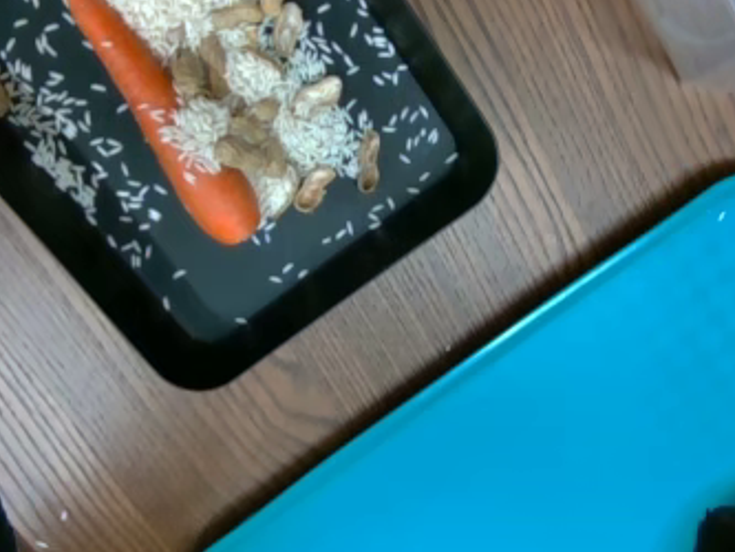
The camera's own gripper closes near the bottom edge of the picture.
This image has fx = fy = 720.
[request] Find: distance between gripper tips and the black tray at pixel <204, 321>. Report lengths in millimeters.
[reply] 281 mm
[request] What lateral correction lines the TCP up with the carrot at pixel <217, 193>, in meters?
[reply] left: 0.062 m
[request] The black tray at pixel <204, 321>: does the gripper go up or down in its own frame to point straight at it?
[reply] down
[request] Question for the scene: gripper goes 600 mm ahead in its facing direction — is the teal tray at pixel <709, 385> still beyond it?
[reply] no
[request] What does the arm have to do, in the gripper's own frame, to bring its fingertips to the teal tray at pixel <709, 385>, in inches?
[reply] right: 7.8 in / down: 6.2 in / forward: 10.3 in
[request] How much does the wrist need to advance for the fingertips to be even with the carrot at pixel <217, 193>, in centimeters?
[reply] 23.6 cm
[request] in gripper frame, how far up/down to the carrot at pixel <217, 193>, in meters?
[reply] down: 0.035 m
